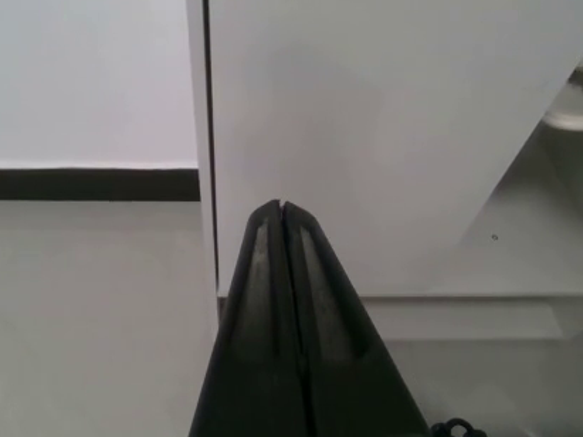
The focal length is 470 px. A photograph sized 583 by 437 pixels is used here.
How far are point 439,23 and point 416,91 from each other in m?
0.04

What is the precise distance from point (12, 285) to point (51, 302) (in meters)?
0.06

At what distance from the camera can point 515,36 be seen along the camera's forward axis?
0.28 meters

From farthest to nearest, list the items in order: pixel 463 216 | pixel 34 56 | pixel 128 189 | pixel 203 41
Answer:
pixel 128 189, pixel 34 56, pixel 463 216, pixel 203 41

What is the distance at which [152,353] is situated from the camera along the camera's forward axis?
54.5 cm

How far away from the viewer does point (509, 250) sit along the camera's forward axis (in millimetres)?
538

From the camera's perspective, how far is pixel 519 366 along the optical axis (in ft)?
1.99

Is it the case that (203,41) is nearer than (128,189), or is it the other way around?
(203,41)

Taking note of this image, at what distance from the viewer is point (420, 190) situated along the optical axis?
36.9 centimetres

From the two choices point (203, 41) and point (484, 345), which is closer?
point (203, 41)

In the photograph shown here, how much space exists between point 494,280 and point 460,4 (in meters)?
0.34

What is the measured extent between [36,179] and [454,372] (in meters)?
0.62

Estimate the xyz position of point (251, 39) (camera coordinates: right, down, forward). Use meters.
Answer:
(-0.023, -0.099, 0.258)

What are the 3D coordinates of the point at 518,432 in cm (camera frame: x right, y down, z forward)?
(26.4, 25.1, 55.6)

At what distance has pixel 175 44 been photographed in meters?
0.51

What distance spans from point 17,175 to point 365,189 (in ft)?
1.69

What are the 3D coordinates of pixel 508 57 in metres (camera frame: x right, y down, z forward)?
(0.127, -0.095, 0.289)

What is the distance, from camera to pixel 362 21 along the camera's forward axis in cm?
26.1

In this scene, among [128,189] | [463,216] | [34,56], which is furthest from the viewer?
[128,189]

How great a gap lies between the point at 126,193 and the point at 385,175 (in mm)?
435

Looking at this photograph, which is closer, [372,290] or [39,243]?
[372,290]

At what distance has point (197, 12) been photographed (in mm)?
243

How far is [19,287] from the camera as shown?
573mm
